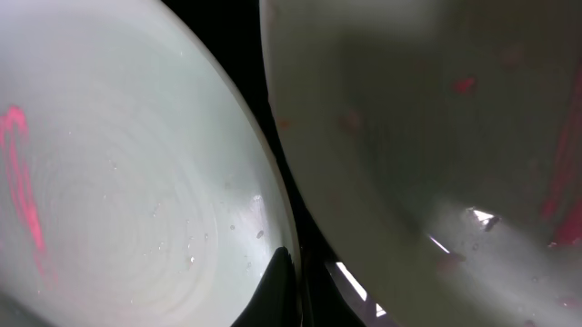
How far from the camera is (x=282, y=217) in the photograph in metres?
0.094

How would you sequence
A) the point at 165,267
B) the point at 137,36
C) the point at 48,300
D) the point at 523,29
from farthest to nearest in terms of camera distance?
the point at 48,300, the point at 165,267, the point at 137,36, the point at 523,29

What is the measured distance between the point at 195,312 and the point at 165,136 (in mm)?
73

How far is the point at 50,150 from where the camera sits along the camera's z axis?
117mm

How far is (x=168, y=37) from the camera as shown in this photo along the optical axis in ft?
0.293

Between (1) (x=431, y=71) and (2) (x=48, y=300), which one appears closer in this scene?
(1) (x=431, y=71)

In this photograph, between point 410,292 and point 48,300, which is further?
point 48,300

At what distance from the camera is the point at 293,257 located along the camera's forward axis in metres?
0.093

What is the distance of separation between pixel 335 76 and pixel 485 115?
0.129ft

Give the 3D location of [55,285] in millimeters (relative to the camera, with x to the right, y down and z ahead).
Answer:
(-109, 58, 137)

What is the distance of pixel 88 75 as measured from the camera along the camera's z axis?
103mm

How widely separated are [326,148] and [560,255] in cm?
7.0

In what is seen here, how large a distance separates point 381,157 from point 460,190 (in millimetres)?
23

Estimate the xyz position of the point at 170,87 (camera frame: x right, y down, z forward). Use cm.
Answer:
(-3.8, -2.4, 9.5)

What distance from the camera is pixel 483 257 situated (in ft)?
0.280

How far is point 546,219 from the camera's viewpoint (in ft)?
0.256

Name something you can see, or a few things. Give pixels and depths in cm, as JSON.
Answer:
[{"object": "mint plate", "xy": [427, 136], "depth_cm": 7.9}]

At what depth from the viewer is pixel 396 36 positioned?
7.3 cm
